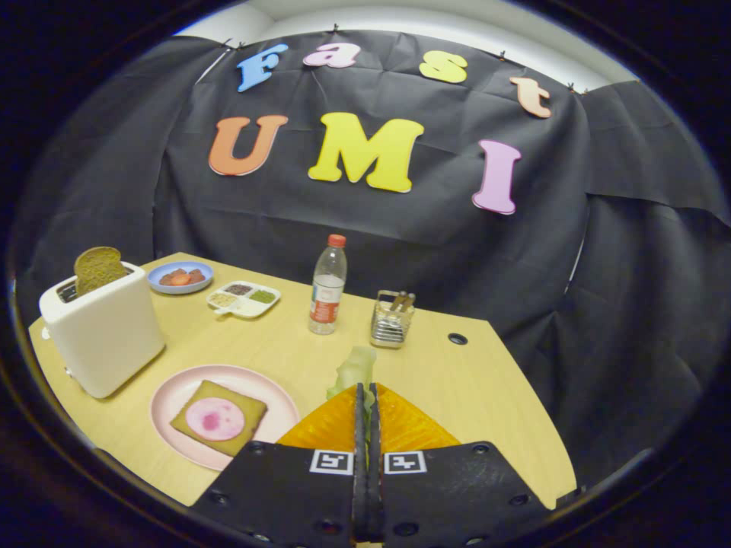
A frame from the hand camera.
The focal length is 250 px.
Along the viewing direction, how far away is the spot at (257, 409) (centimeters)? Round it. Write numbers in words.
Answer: Twenty-six centimetres.
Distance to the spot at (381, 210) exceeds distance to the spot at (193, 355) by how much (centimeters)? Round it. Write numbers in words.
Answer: Forty-five centimetres.
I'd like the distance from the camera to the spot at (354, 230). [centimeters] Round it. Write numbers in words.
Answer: Eighty-one centimetres.
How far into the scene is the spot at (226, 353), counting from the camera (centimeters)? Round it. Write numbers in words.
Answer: Thirty-seven centimetres.
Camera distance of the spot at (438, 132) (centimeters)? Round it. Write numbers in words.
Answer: Sixty-nine centimetres.
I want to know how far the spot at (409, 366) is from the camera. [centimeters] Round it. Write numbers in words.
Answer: Forty-five centimetres.
